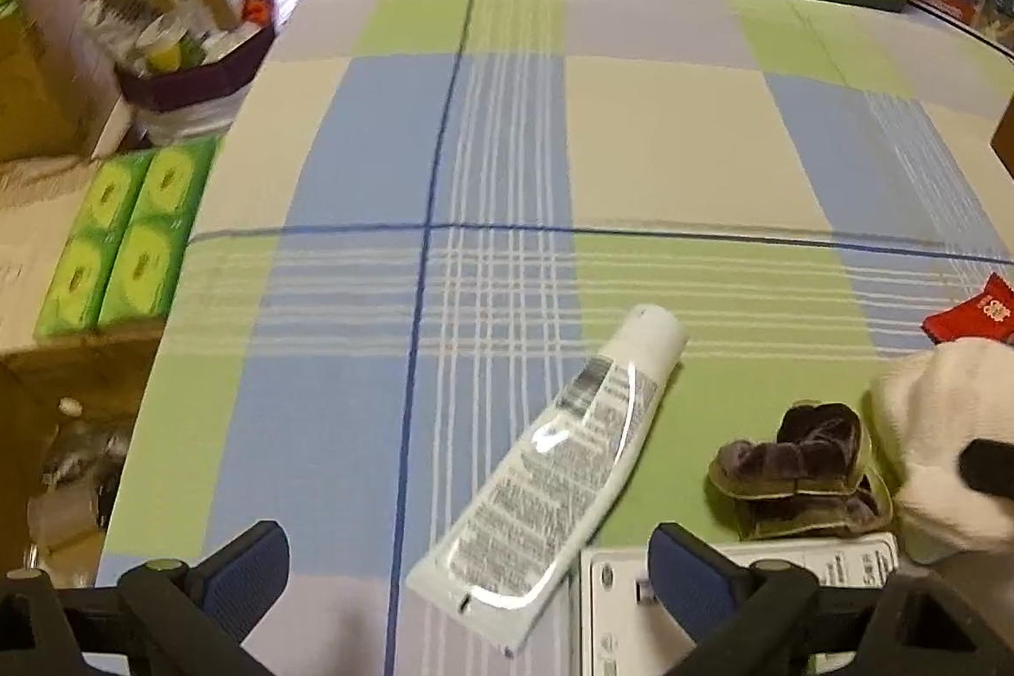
Taking the white tube at pixel column 504, row 556 as reference, the red packet at pixel column 995, row 313 appears on the right side in the photo.
The white tube at pixel column 504, row 556 is the target; the vertical direction the red packet at pixel column 995, row 313 needs to travel in the image is down.
